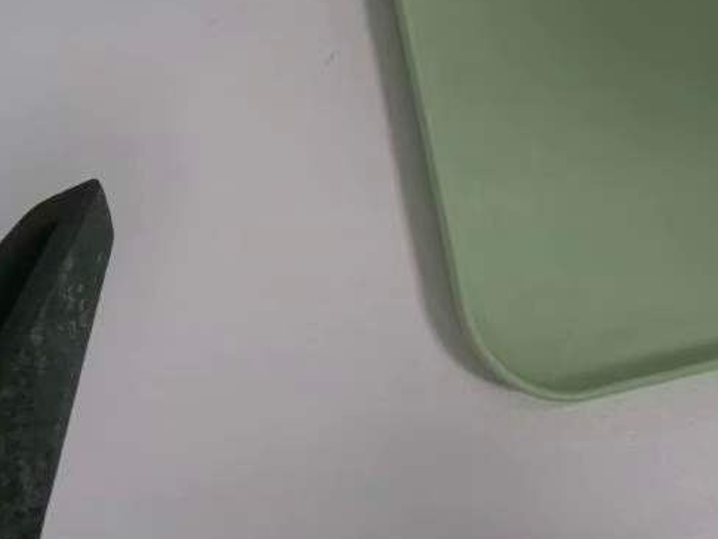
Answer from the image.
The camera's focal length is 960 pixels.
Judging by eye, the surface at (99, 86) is 28 cm from the camera.
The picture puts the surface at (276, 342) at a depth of 28 cm.
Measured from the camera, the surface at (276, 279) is 29 cm away.
